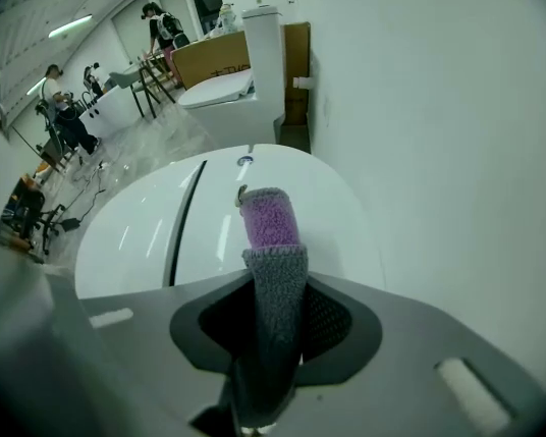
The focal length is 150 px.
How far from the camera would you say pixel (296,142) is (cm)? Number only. 93.2
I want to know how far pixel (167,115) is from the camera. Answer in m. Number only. 1.400
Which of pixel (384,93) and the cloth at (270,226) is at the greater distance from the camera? pixel (384,93)
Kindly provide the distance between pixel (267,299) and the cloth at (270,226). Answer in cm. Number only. 4.0
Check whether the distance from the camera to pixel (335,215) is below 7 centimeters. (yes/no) No
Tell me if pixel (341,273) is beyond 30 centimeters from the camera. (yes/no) No
